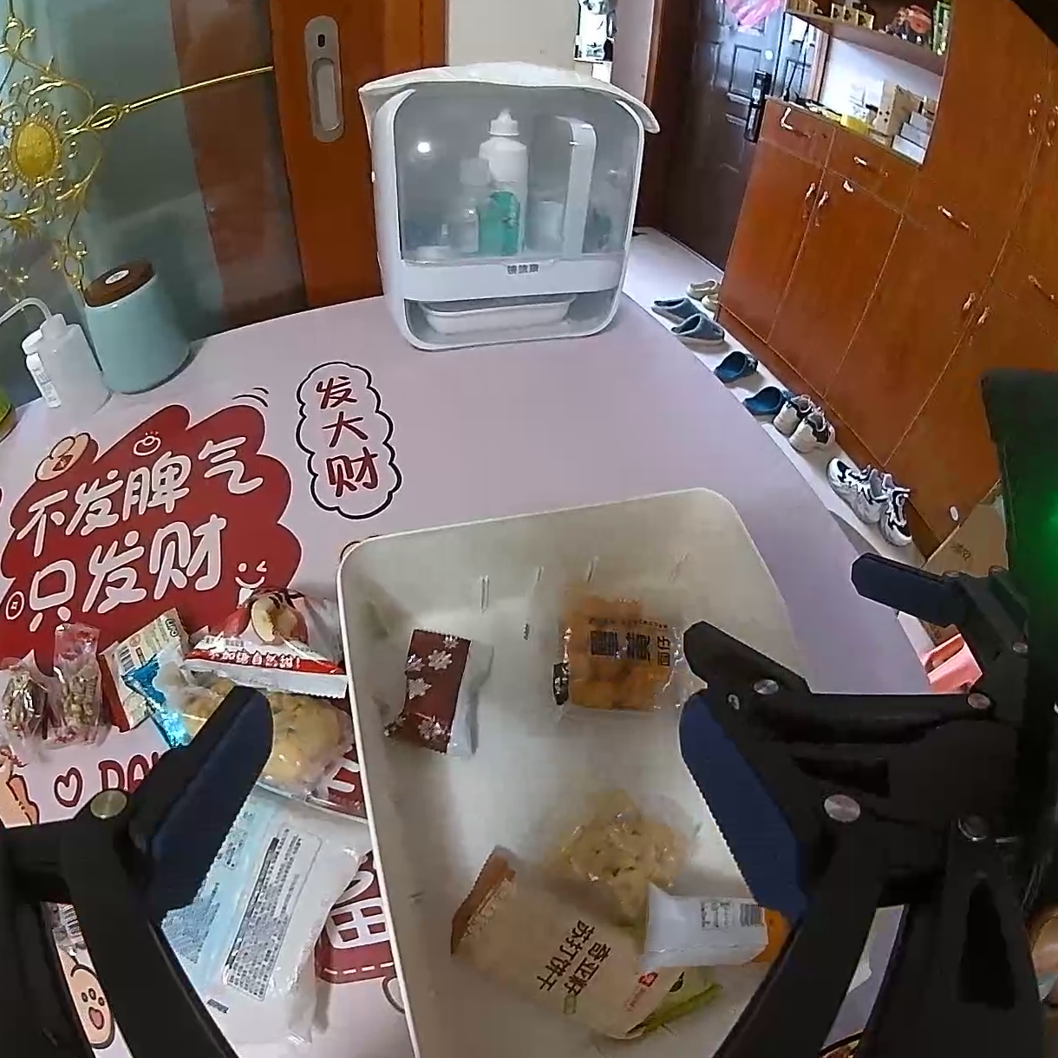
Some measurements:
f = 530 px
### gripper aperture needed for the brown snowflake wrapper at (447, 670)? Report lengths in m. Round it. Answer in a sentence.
To grasp the brown snowflake wrapper at (447, 670), the gripper must open about 0.04 m.

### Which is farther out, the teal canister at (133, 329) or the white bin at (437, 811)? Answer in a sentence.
Seen from the camera, of the teal canister at (133, 329) and the white bin at (437, 811) the further one is the teal canister.

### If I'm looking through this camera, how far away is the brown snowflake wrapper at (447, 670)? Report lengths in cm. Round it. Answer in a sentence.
The range from the camera to the brown snowflake wrapper at (447, 670) is 32 cm.

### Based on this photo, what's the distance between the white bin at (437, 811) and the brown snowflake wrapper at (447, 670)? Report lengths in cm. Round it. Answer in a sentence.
The brown snowflake wrapper at (447, 670) lies at a distance from the white bin at (437, 811) of about 9 cm.

